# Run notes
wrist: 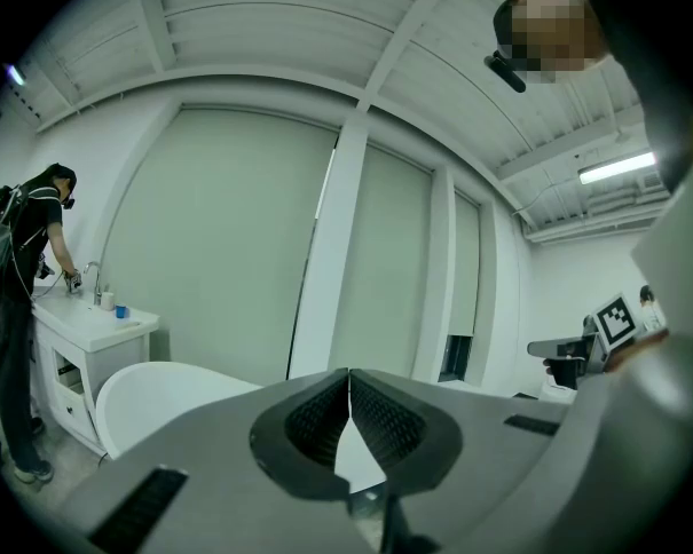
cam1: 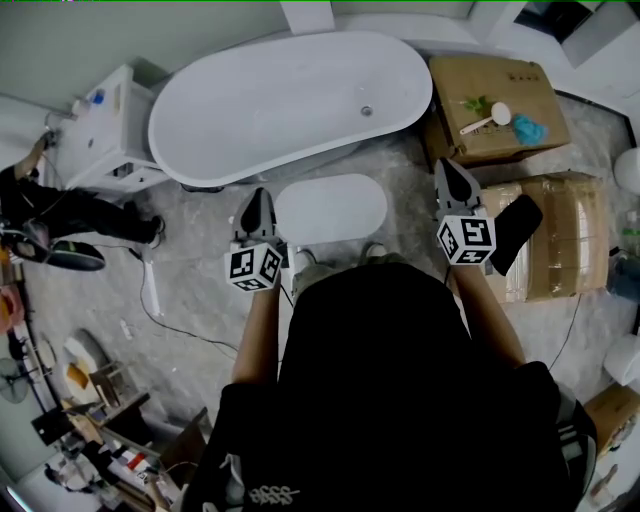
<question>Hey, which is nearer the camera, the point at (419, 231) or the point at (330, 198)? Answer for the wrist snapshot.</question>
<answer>point at (330, 198)</answer>
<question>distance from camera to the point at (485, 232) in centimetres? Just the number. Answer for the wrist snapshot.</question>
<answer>181</answer>
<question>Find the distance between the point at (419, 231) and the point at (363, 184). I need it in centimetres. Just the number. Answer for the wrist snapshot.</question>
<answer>65</answer>
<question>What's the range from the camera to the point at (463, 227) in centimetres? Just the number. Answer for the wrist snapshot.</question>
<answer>176</answer>
